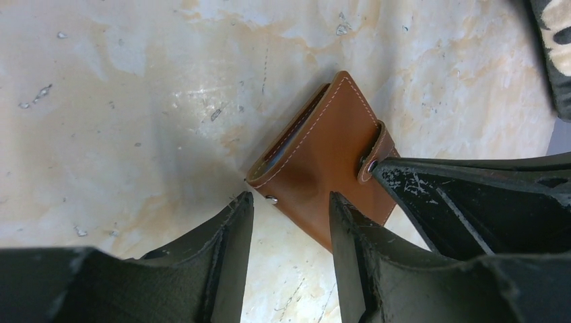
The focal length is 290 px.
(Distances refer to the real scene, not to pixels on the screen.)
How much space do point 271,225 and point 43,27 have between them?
0.424 feet

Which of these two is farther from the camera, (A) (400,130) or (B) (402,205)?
(A) (400,130)

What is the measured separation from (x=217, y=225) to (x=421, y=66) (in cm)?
19.0

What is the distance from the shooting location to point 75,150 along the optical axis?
0.348ft

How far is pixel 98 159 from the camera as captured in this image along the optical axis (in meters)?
0.111

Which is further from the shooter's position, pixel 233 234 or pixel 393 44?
pixel 393 44

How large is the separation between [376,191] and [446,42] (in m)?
0.132

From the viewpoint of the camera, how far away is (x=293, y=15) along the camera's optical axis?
5.64 inches

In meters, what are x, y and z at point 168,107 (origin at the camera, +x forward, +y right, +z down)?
(0.121, -0.051, -0.023)

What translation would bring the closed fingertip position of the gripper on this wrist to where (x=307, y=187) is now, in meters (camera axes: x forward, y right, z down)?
(0.007, 0.009, -0.005)

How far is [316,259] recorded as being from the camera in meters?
0.198

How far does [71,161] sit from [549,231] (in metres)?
0.196

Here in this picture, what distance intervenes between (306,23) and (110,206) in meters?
0.125

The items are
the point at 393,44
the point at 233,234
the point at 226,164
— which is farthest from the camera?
the point at 393,44

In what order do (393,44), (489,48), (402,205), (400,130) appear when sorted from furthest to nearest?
1. (489,48)
2. (400,130)
3. (393,44)
4. (402,205)

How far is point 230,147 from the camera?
0.464 ft

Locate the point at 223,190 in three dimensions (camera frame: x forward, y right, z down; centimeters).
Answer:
(14.5, -3.3, 1.4)

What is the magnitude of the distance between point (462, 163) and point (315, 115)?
8.1 centimetres

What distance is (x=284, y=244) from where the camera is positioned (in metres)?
0.178

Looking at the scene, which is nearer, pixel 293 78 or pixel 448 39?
pixel 293 78

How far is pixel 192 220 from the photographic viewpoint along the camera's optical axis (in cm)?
13.9

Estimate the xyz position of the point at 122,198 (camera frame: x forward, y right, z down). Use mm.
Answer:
(119, -69, 15)

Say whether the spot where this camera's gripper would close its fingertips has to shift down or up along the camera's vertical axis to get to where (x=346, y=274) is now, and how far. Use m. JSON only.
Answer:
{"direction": "down", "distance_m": 0.020}

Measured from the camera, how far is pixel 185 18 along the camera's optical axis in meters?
0.116

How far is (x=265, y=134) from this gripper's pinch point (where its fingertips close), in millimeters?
36

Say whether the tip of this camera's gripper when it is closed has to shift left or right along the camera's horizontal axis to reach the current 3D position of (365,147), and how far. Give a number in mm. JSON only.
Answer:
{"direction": "right", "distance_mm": 45}

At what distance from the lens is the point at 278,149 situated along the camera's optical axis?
15.3cm
